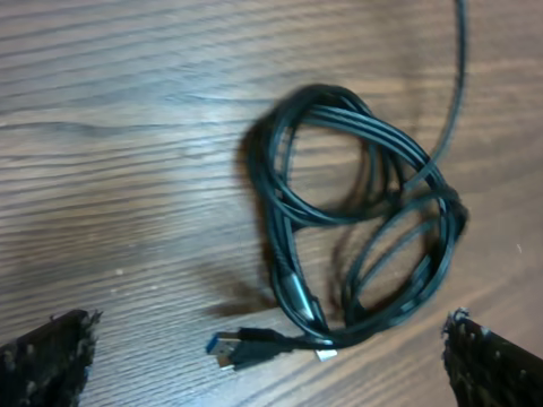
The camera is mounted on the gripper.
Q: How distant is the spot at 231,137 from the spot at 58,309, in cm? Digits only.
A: 12.5
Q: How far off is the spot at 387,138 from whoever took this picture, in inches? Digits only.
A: 8.5
